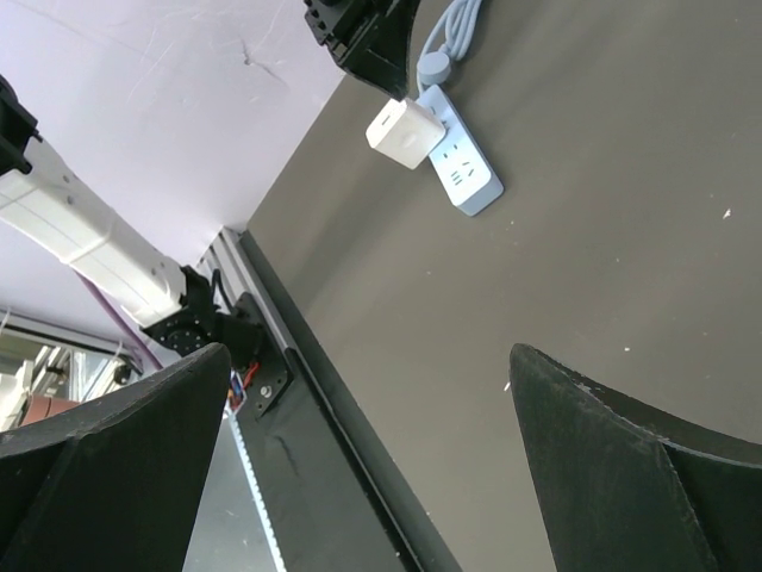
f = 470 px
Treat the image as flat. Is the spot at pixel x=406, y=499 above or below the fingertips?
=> below
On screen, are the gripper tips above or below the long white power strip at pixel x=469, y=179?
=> below
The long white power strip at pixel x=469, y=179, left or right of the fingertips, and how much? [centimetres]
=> 8.5 right
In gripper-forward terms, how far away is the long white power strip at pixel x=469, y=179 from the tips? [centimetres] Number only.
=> 26.9
